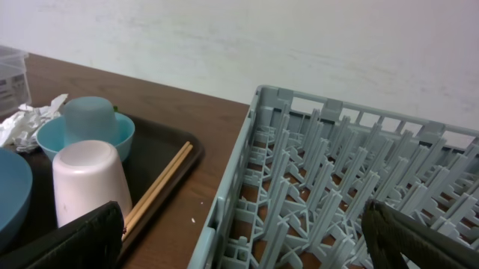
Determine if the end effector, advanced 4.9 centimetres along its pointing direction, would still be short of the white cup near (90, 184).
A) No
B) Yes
B)
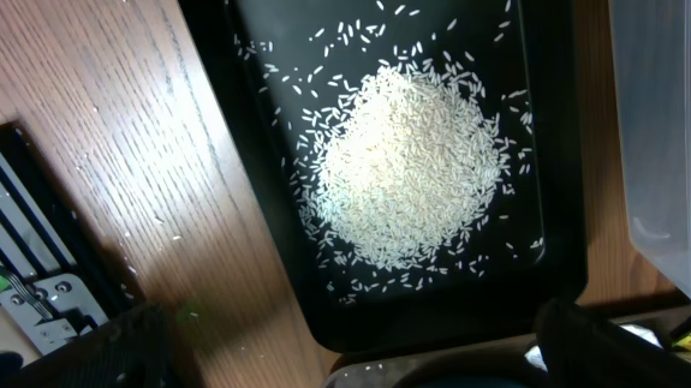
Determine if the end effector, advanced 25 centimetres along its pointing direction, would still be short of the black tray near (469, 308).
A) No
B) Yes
A)
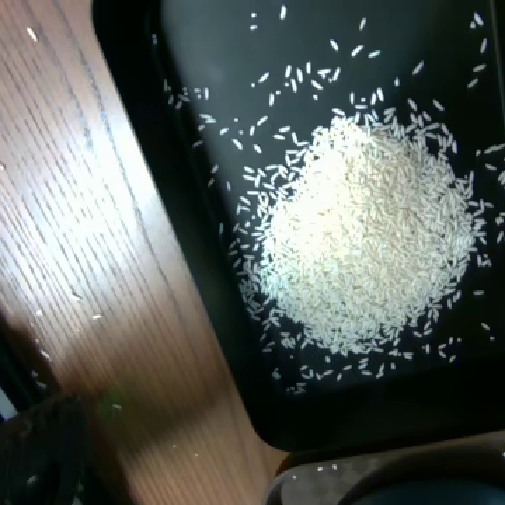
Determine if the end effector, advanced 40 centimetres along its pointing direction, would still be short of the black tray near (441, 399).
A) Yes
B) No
B)
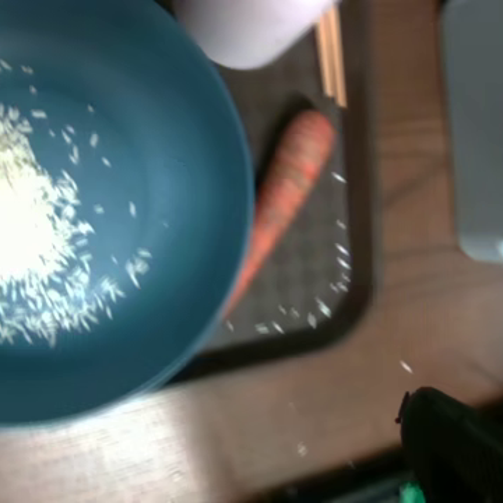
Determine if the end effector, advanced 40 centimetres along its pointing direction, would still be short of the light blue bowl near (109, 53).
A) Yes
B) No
B)
